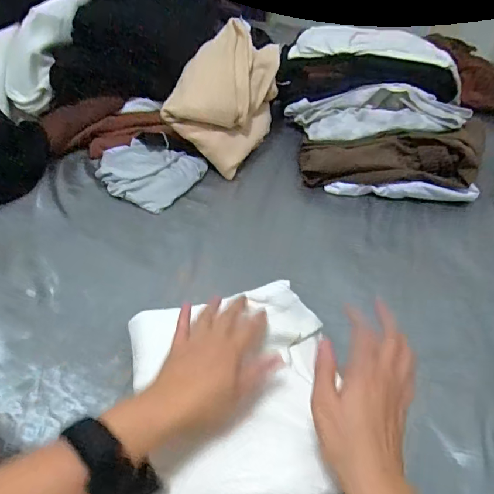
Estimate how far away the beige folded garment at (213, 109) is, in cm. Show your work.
Endpoints: (279, 45), (196, 149)
True span ≈ 22.3 cm
Span in pixels = √((279 − 196)² + (149 − 45)²) = 133 px
Focal length ≈ 430 px
Distance from the camera = focal length × true span ÷ span in pixels = 430 × 22.3 ÷ 133 = 72.1 cm
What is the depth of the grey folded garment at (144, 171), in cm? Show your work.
Endpoints: (103, 153), (194, 185)
True span ≈ 15.9 cm
Span in pixels = √((194 − 103)² + (185 − 153)²) = 96 px
Distance from the camera = focal length × true span ÷ span in pixels = 430 × 15.9 ÷ 96 = 71.2 cm
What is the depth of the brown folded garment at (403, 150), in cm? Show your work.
Endpoints: (301, 176), (484, 151)
True span ≈ 30.1 cm
Span in pixels = √((484 − 301)² + (176 − 151)²) = 185 px
Distance from the camera = focal length × true span ÷ span in pixels = 430 × 30.1 ÷ 185 = 70.0 cm
